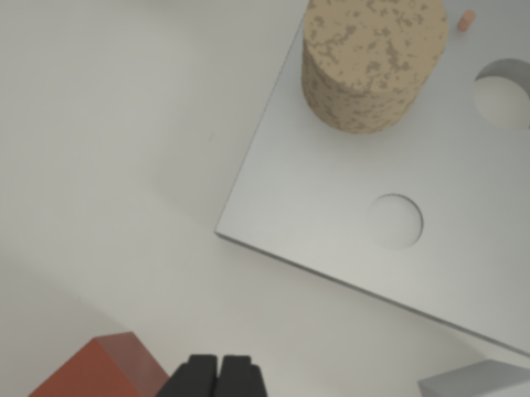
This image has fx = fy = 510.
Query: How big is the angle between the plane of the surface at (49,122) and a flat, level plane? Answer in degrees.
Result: 0 deg
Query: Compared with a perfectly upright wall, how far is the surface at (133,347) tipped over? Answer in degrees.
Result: 0 deg
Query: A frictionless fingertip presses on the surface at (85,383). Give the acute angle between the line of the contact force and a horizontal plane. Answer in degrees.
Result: 90 deg
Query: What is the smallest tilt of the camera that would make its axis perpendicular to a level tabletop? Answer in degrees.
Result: 12 deg
